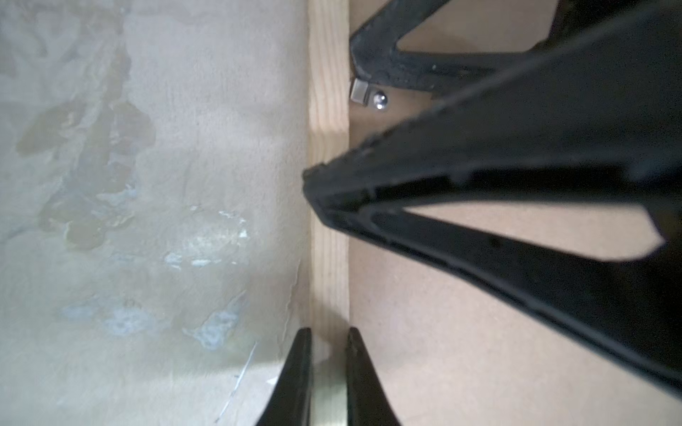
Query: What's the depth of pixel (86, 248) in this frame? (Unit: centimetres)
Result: Roughly 9.4 centimetres from the viewpoint.
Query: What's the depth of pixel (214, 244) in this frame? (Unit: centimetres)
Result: Roughly 9.9 centimetres from the viewpoint.
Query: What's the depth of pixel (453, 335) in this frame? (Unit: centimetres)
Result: Roughly 10.9 centimetres from the viewpoint.
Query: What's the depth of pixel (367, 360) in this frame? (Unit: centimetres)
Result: Roughly 7.1 centimetres from the viewpoint.
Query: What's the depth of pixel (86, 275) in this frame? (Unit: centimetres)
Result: Roughly 9.5 centimetres from the viewpoint.
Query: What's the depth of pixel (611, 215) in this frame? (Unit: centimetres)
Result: Roughly 11.8 centimetres from the viewpoint.
